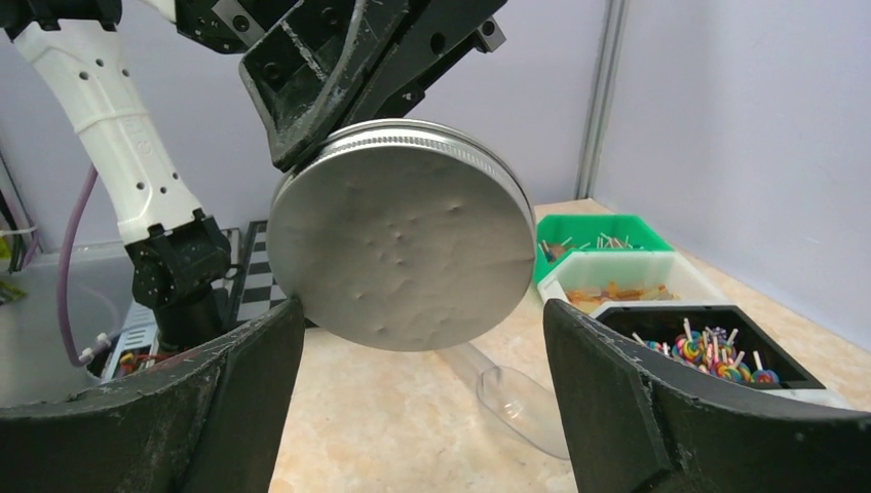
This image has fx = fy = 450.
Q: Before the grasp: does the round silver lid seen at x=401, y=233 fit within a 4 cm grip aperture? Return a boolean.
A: False
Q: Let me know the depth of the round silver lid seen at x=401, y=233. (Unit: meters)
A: 0.12 m
